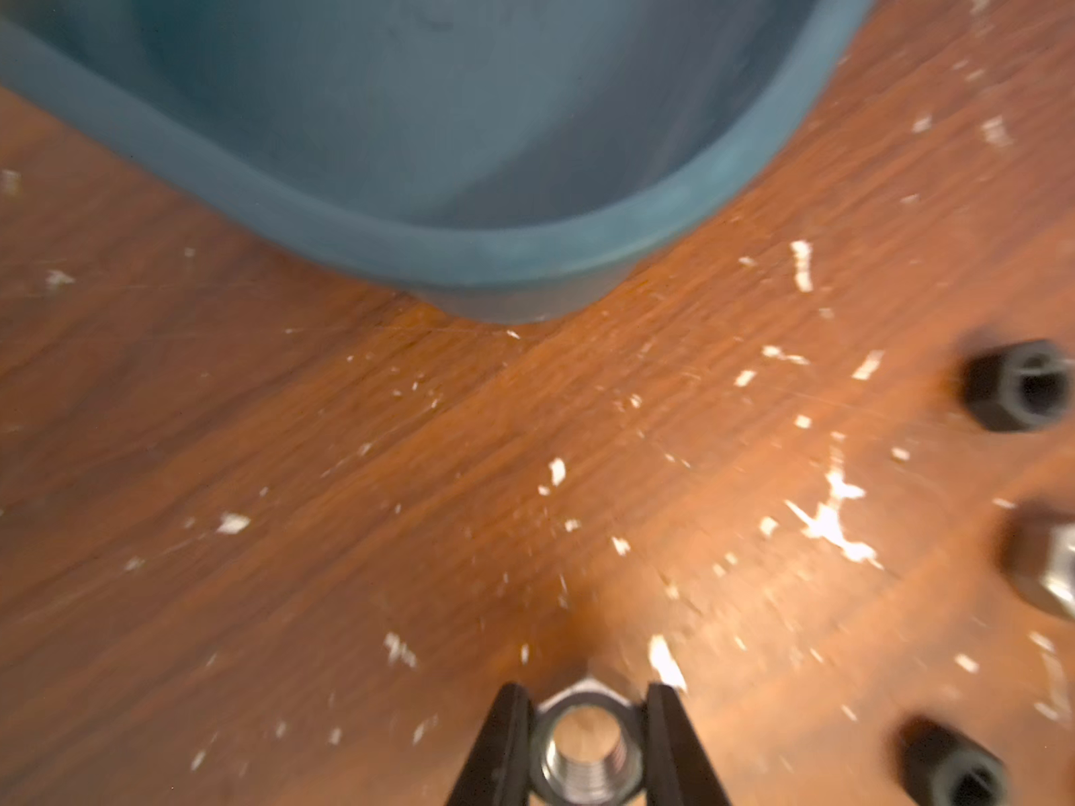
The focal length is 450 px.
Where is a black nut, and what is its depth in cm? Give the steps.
Location: (1019, 381)
Endpoints: (1010, 345), (1027, 429)
Apparent span = sqrt((1027 - 1010)**2 + (429 - 345)**2) = 86 px
Physical span ~ 2.1 cm
Distance = focal length * physical span / apparent span = 450 * 2.1 / 86 = 11.0 cm
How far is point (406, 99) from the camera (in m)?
0.112
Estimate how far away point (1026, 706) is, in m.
0.131
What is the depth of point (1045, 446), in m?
0.131
